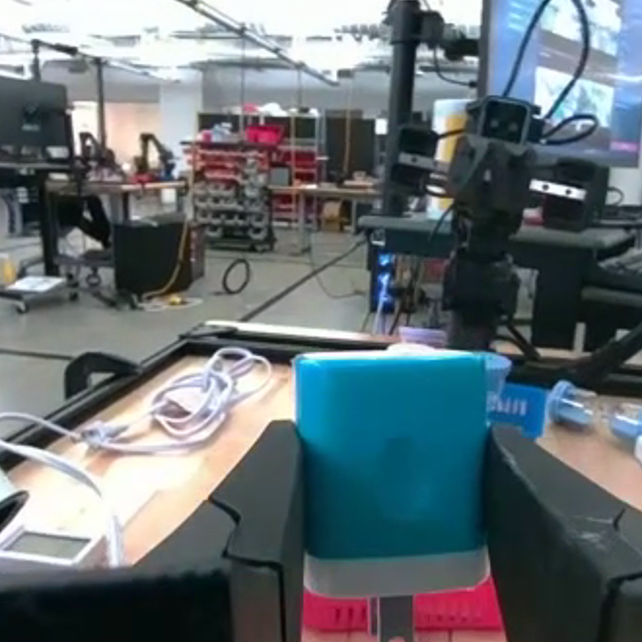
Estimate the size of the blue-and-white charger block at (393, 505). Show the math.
Actual span ≈ 3.7 cm
Edges: (390, 353), (395, 595)
Span in pixels = sqrt((395 - 390)^2 + (595 - 353)^2) = 242 px
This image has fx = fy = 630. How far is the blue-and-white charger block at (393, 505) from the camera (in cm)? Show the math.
Depth = focal length * actual span / span in pixels = 630 * 3.7 / 242 = 9.6 cm
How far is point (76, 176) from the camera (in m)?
3.917
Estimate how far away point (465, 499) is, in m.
0.097
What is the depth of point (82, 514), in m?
0.447
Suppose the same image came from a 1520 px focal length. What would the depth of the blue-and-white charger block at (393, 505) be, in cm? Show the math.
Depth = focal length * actual span / span in pixels = 1520 * 3.7 / 242 = 23.2 cm
